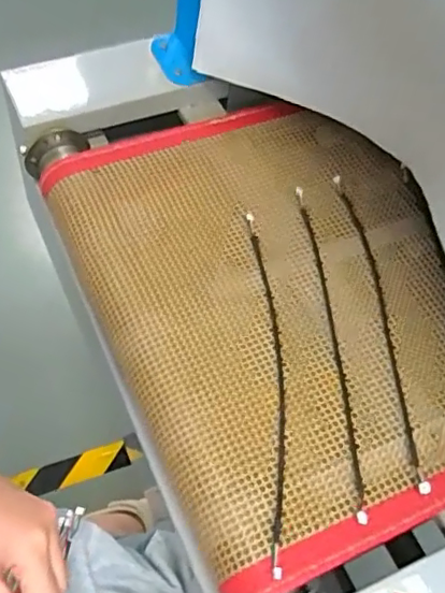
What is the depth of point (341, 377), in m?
0.46
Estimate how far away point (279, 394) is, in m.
0.44
